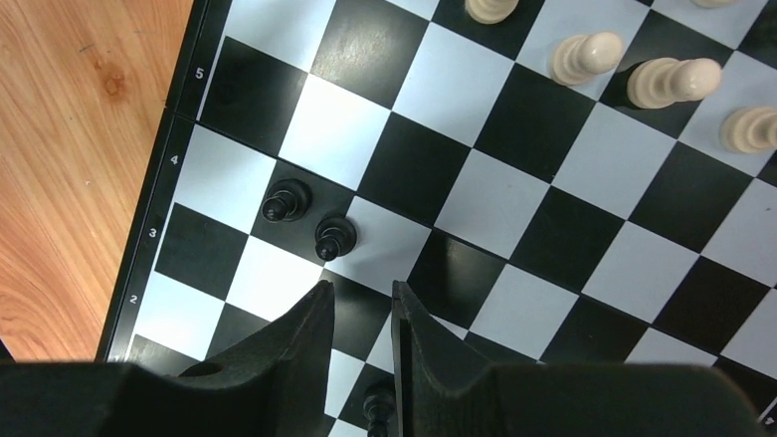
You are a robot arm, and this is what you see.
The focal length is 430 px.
- jaw tip to the black chessman seen at [288, 201] distance: 4.0 centimeters
- Euclidean distance to the board seen at [592, 239] from fingertips: 8.7 centimeters
